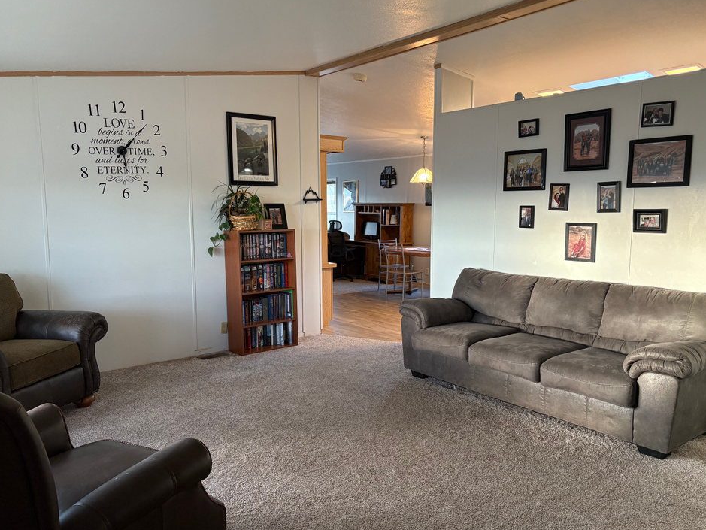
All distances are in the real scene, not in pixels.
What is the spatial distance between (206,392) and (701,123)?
12.7ft

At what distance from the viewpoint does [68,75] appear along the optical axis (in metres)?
4.30

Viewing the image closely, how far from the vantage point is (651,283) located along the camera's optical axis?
374 centimetres

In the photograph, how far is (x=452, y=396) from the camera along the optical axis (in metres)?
3.91

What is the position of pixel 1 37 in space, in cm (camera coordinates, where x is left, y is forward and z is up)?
(216, 331, 140)

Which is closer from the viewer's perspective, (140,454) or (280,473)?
(140,454)

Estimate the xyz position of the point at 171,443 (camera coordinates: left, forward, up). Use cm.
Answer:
(108, 316, -106)

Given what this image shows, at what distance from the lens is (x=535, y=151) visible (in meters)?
4.39

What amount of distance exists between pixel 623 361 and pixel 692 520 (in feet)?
3.30

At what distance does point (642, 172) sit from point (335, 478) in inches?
115

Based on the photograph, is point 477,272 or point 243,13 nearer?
point 243,13

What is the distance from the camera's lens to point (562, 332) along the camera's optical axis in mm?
3933

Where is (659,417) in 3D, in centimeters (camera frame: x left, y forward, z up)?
(-166, 287, -82)

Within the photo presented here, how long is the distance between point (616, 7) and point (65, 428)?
3959 millimetres

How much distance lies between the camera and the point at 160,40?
3771 millimetres

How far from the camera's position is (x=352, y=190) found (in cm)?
1252

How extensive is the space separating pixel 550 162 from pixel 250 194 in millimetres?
2733

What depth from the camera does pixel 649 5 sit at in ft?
11.5

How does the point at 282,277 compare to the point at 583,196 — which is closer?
the point at 583,196

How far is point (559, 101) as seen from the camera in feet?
13.9

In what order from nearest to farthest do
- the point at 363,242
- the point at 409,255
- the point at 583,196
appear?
the point at 583,196 → the point at 409,255 → the point at 363,242

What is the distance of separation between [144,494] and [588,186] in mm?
3683

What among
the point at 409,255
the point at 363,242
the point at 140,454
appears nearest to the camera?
the point at 140,454
